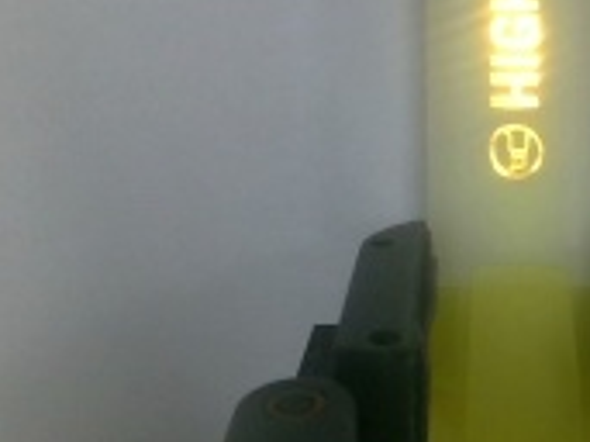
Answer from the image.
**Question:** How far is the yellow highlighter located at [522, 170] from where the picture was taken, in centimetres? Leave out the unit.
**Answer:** 8.8

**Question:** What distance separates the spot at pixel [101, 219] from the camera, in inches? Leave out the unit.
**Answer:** 4.9

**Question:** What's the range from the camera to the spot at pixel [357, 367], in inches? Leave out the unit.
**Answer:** 2.8

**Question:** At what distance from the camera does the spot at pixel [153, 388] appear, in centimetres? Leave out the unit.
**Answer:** 11.8

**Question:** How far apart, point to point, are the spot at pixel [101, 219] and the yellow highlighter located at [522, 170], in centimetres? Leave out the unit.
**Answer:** 6.8

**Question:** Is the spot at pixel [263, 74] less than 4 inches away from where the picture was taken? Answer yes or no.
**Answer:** No

